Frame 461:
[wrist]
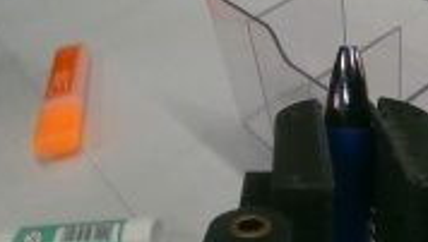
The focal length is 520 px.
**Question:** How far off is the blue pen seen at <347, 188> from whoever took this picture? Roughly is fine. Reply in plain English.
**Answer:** The distance from the camera to the blue pen seen at <347, 188> comes out to 10 centimeters.

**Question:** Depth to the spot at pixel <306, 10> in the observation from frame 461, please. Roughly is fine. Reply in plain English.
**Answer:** The camera sees the spot at pixel <306, 10> in the observation from frame 461 at a depth of 27 centimeters.

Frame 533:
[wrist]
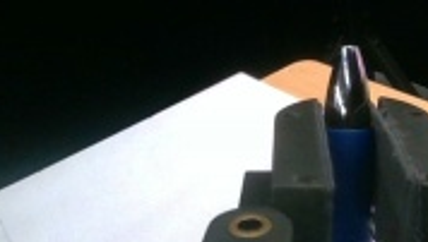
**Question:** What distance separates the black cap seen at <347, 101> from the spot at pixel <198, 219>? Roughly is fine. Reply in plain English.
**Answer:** The estimated distance from the spot at pixel <198, 219> to the black cap seen at <347, 101> is 34 centimeters.

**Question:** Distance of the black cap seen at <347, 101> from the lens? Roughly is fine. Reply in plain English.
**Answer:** Along the camera's viewing axis, the black cap seen at <347, 101> is 10 centimeters out.

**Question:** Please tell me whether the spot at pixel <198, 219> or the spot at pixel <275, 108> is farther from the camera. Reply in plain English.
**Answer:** Of the two, the spot at pixel <198, 219> and the spot at pixel <275, 108>, the farther is the spot at pixel <275, 108>.

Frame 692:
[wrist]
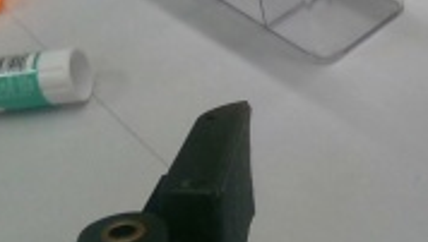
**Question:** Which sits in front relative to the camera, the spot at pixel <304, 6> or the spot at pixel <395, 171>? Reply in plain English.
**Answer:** Out of the spot at pixel <304, 6> and the spot at pixel <395, 171>, closest to the camera is the spot at pixel <395, 171>.

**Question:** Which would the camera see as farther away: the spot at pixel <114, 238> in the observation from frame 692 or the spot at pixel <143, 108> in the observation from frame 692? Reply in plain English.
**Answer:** Of the spot at pixel <114, 238> in the observation from frame 692 and the spot at pixel <143, 108> in the observation from frame 692, the one with the larger depth is the spot at pixel <143, 108> in the observation from frame 692.

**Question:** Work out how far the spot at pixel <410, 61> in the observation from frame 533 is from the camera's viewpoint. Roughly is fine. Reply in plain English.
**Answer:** The depth of the spot at pixel <410, 61> in the observation from frame 533 is 133 centimeters.

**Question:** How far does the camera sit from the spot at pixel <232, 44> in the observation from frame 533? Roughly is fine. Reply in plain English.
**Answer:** In camera coordinates, the spot at pixel <232, 44> in the observation from frame 533 has a depth of 134 centimeters.

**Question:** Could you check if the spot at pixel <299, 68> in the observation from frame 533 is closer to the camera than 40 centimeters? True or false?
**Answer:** False

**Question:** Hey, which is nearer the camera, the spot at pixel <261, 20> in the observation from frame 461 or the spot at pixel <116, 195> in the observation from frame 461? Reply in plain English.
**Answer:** Of the spot at pixel <261, 20> in the observation from frame 461 and the spot at pixel <116, 195> in the observation from frame 461, the shallower in depth is the spot at pixel <261, 20> in the observation from frame 461.

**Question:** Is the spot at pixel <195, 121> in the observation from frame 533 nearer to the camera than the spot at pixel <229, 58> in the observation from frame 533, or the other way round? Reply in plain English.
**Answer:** Comparing how far the spot at pixel <229, 58> in the observation from frame 533 and the spot at pixel <195, 121> in the observation from frame 533 are from the camera, the nearer is the spot at pixel <195, 121> in the observation from frame 533.

